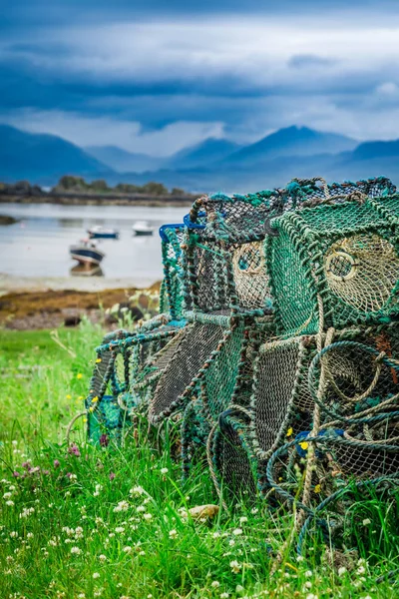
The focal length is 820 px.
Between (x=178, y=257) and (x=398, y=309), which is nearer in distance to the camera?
(x=398, y=309)

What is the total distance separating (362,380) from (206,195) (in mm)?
1330

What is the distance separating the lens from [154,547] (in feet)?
11.1

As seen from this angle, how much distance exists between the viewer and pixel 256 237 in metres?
4.18

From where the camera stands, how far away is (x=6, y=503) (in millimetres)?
4195

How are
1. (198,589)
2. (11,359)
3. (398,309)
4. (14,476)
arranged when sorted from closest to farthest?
(198,589), (398,309), (14,476), (11,359)

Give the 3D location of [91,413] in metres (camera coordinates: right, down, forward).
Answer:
(-0.71, 0.74, 5.34)

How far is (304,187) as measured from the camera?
4820 millimetres

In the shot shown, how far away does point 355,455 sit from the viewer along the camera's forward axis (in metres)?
3.72

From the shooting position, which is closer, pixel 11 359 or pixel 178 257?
pixel 178 257

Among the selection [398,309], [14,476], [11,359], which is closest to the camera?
[398,309]

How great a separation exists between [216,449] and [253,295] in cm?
85

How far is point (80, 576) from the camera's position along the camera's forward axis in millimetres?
3350

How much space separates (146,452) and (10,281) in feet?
110

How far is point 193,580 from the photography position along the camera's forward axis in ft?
10.3

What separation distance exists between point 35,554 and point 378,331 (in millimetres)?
1827

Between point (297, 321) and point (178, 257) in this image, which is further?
point (178, 257)

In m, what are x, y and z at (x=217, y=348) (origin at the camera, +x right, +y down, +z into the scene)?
(0.10, 0.26, 4.28)

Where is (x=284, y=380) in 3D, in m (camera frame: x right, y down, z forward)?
(0.41, 0.39, 3.93)

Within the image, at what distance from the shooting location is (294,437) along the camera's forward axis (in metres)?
3.81

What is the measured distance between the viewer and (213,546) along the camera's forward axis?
339 cm

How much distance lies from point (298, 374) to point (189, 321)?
1219 millimetres

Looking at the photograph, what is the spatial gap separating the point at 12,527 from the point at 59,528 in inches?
10.6
